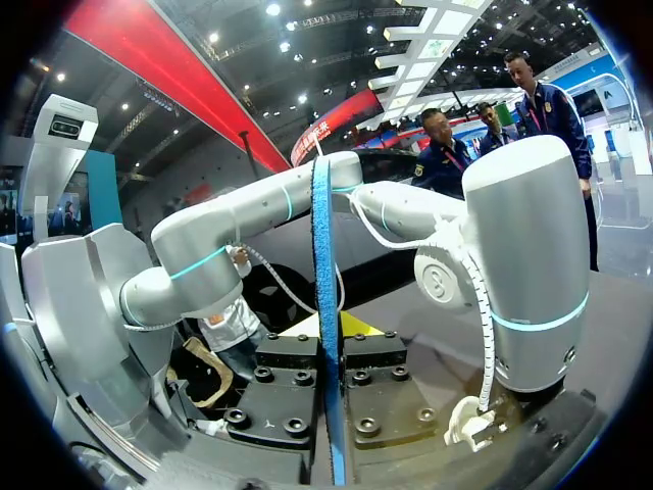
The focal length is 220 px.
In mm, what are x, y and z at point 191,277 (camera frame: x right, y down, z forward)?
(-230, 70, 299)

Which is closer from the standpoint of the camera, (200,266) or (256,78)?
(200,266)

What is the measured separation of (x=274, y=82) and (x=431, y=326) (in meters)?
6.273

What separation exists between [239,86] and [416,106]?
561.4 centimetres

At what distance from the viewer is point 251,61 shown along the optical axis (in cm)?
372.8

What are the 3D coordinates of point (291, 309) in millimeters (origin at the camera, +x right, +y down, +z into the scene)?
(-528, 993, 2722)

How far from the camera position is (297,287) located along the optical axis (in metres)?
2.684

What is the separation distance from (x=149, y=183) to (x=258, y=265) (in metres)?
6.243

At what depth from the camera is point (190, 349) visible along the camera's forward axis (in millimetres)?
1468

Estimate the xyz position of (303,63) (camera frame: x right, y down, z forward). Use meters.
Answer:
(-0.720, -4.475, 4.335)

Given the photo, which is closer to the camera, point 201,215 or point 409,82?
point 201,215

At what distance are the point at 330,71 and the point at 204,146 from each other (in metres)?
4.429

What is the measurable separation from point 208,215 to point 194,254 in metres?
0.072

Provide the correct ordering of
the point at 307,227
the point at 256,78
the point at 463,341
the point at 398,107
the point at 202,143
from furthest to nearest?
the point at 398,107 > the point at 202,143 > the point at 256,78 > the point at 307,227 > the point at 463,341

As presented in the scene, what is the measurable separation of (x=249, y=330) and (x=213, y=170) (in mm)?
6080

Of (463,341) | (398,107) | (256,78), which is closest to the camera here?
(463,341)

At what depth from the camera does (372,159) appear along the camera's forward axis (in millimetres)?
2547

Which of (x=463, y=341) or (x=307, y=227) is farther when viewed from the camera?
(x=307, y=227)

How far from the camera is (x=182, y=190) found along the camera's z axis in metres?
5.527

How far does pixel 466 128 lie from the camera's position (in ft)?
18.526

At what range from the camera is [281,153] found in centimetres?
654.4

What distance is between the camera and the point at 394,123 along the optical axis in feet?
20.654

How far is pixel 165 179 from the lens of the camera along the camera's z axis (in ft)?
17.665
